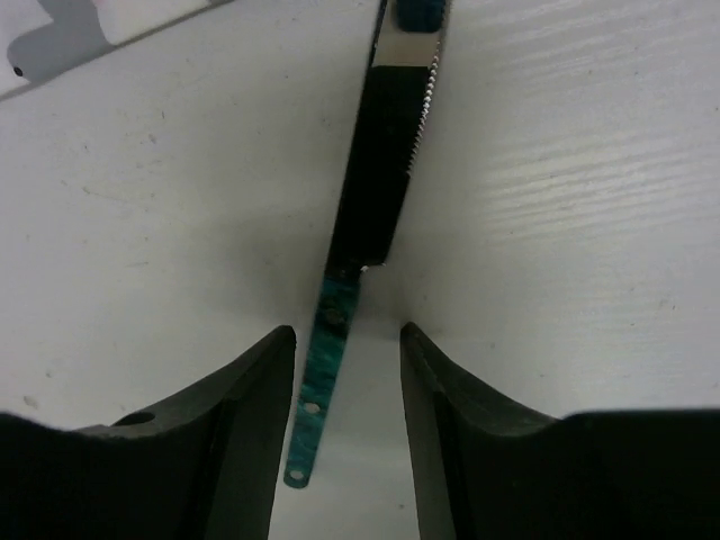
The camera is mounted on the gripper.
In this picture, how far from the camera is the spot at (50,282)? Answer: 158 millimeters, roughly.
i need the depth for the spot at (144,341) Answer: It's roughly 169 millimeters from the lens.
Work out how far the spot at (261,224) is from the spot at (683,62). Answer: They're about 112 millimeters apart.
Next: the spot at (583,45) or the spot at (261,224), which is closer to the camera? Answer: The spot at (583,45).
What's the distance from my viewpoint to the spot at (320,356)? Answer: That's 157 millimeters.
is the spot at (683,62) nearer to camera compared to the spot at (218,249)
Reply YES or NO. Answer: YES
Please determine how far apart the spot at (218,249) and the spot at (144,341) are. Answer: About 58 millimeters, straight-line.
